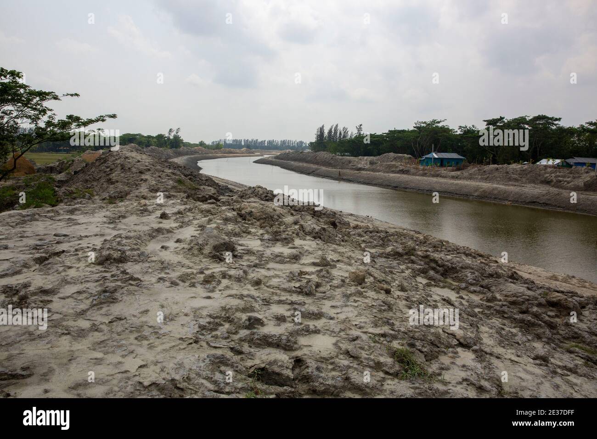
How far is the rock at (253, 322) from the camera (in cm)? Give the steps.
Edges: (243, 323), (264, 323)
Real size ≈ 30.2 cm
Apparent size = 264 − 243 = 21 px
Focal length ≈ 350 px
Distance = focal length × real size / apparent size = 350 × 30.2 / 21 = 503.3 cm
